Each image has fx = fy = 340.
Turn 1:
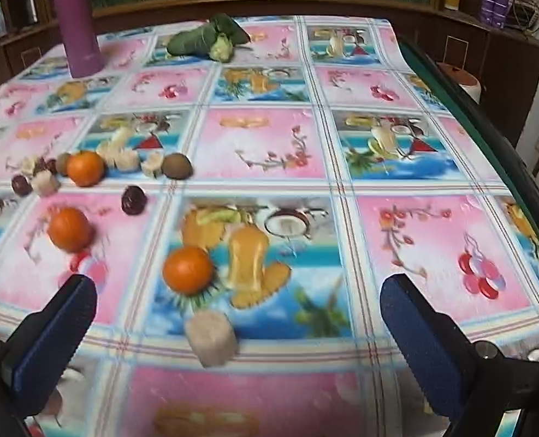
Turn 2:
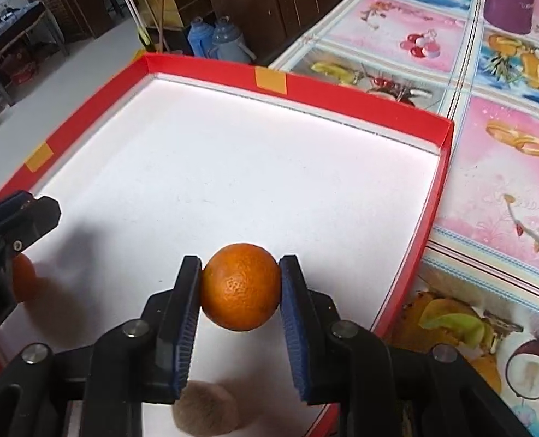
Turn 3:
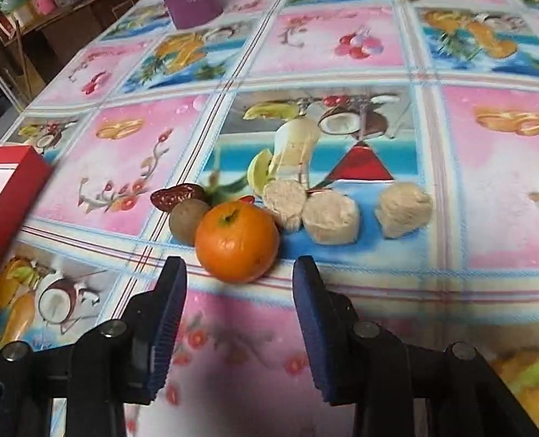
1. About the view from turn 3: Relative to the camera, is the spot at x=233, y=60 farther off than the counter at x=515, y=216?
yep
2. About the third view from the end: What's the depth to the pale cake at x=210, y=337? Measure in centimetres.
16.3
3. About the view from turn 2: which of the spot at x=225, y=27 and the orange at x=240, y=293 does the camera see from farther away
spot at x=225, y=27
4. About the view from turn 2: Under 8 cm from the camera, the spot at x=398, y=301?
nope
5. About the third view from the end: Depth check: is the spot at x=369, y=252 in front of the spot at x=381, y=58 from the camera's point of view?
yep
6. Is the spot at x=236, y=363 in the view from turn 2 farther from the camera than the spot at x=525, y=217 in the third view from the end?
nope
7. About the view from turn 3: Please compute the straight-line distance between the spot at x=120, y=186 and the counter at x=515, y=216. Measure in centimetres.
23.1
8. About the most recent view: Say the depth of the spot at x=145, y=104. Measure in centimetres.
26.0
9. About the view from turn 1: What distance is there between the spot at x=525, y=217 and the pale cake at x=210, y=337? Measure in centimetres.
29.3
